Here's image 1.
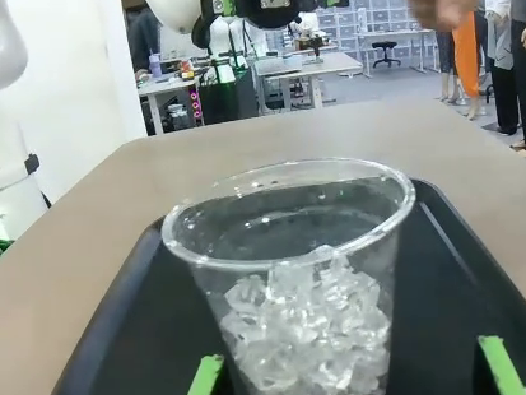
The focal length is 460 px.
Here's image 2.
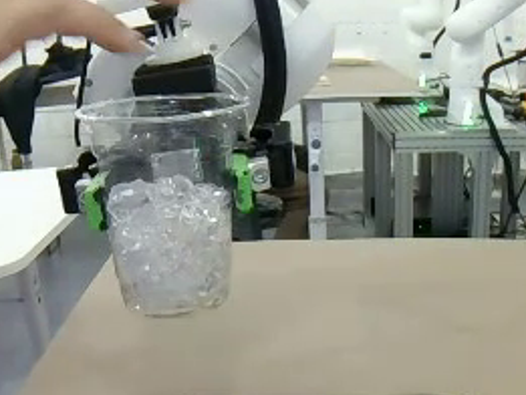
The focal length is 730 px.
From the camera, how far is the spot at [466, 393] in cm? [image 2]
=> Around 55.8 centimetres
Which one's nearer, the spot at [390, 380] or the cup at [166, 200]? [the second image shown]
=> The cup at [166, 200]
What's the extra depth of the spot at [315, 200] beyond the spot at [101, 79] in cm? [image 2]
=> Around 180.0 centimetres
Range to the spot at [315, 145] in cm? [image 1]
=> Around 60.9 centimetres
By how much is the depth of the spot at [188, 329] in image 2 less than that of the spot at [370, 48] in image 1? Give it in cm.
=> 538.1 centimetres
